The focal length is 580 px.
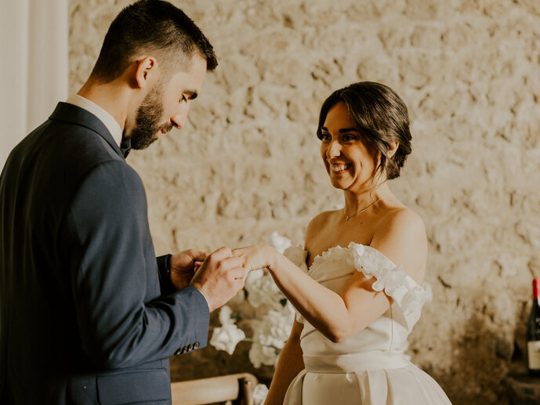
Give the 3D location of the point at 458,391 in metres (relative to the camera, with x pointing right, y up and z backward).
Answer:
(0.92, -0.92, -2.82)

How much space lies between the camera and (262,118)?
2.92 m

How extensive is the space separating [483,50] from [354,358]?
198 centimetres

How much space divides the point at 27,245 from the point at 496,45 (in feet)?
8.58

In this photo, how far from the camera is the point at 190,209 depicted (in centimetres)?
286

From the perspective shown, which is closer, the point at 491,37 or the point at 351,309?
the point at 351,309

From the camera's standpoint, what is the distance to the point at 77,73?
9.40 ft

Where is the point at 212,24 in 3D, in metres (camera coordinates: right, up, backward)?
(-0.29, 0.90, -2.91)

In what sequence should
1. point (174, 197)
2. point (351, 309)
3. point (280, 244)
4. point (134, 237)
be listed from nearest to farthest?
1. point (134, 237)
2. point (351, 309)
3. point (280, 244)
4. point (174, 197)

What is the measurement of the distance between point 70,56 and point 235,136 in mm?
909

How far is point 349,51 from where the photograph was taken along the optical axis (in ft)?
9.67

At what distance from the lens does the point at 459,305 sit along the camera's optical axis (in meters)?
2.87

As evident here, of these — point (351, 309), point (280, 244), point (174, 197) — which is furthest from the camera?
point (174, 197)

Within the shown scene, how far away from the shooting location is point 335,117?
73.0 inches

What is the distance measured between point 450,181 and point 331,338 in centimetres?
161

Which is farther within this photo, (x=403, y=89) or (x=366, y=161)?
(x=403, y=89)

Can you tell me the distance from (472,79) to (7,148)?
2.28 m

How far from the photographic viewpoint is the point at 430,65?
9.69 ft

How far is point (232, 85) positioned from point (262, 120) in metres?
0.23

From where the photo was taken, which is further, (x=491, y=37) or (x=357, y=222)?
(x=491, y=37)

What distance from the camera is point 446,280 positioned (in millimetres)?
2873

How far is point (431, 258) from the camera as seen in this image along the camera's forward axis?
2.89m

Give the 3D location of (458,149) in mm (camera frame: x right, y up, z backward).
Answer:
(962, 272, -2943)
